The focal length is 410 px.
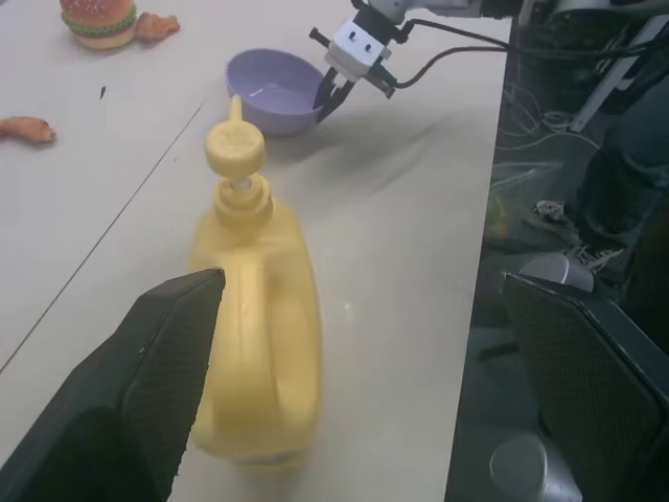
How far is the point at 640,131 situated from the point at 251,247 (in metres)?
1.016

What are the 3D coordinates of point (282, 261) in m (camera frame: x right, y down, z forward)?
(-0.024, 0.005, 0.195)

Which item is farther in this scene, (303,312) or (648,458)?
(303,312)

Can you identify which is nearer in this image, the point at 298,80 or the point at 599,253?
the point at 298,80

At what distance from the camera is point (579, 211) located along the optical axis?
103.0 centimetres

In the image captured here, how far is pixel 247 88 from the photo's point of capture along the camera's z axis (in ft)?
1.619

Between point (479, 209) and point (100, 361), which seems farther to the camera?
point (479, 209)

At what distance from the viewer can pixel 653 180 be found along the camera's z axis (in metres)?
0.902

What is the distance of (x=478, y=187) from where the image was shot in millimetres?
481

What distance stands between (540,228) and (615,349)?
123.5 cm

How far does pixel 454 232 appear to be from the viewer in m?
0.444

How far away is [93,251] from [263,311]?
11.49 inches

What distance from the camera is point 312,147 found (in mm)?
479

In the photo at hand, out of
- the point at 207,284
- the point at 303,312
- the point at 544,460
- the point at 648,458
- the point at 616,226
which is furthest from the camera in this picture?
the point at 616,226

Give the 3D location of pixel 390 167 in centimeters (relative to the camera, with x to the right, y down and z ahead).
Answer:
(6.5, -9.8, 47.9)

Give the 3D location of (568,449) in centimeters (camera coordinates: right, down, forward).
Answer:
(4.2, 3.5, 7.3)

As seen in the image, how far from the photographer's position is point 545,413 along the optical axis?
0.080 metres

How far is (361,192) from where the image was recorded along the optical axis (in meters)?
0.456

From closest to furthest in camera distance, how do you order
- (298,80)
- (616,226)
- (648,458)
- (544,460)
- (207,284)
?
1. (648,458)
2. (207,284)
3. (544,460)
4. (298,80)
5. (616,226)

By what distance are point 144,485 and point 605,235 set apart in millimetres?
1172

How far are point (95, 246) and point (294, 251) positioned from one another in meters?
0.277

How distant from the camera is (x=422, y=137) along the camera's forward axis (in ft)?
1.668
